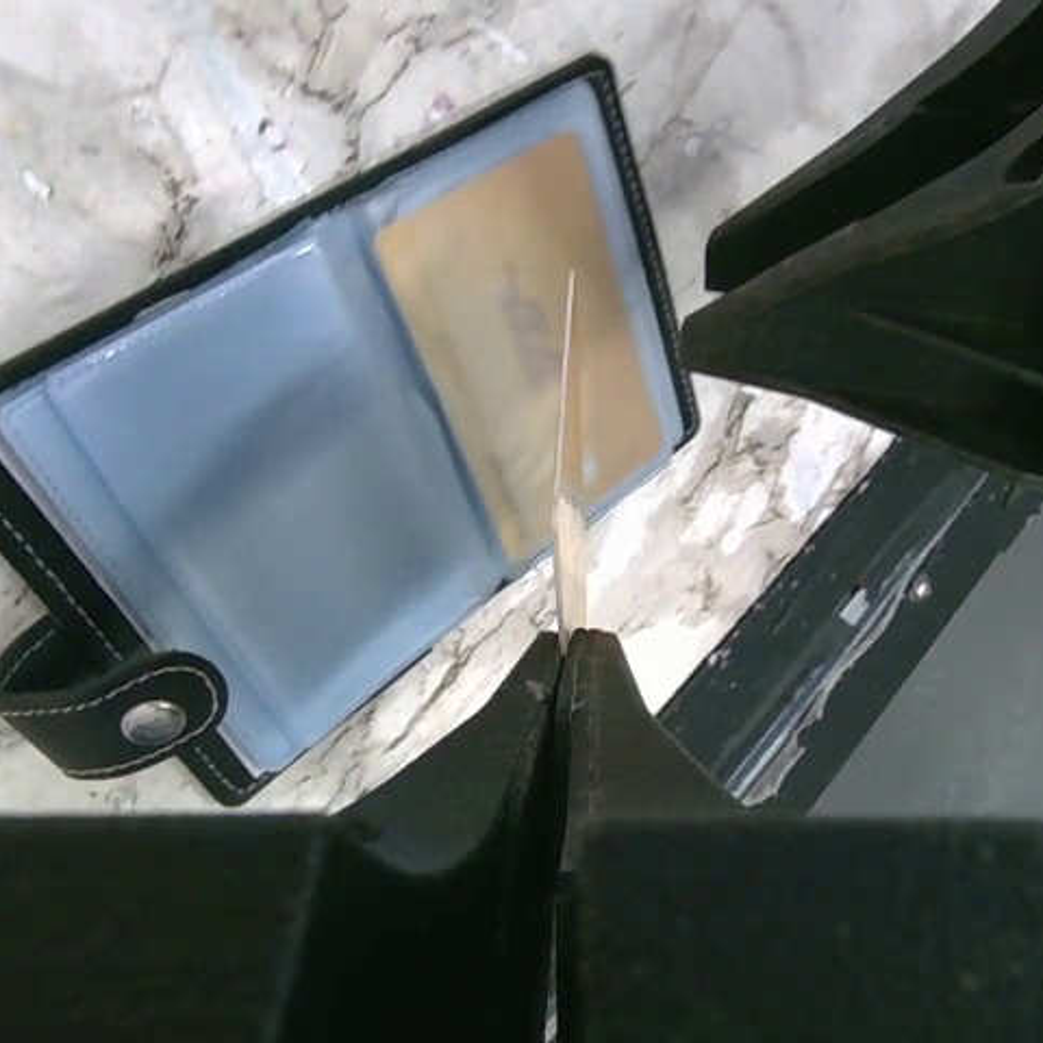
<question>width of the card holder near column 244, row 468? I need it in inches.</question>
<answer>Around 3.8 in, I'd say.</answer>
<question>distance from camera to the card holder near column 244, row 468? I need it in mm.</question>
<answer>Around 176 mm.</answer>
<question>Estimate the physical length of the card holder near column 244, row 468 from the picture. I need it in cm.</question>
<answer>I'd put the card holder near column 244, row 468 at 15.9 cm.</answer>
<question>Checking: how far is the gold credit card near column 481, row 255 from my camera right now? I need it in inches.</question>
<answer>About 7.8 in.</answer>
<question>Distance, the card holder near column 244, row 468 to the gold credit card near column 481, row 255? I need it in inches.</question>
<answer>Best guess: 2.6 in.</answer>
